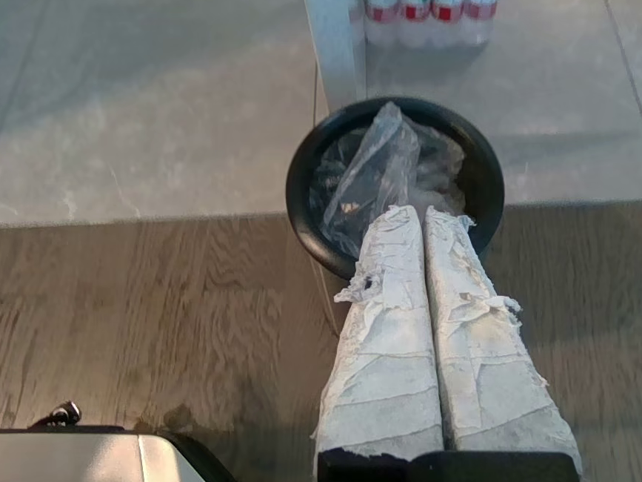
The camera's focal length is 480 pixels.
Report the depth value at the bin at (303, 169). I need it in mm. 479mm
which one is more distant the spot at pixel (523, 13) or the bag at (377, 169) the spot at pixel (523, 13)
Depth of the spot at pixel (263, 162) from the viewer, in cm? 88.6cm
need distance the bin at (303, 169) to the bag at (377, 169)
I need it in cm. 8.0cm
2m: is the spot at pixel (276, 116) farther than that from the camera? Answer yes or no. no
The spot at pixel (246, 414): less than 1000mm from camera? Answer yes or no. yes
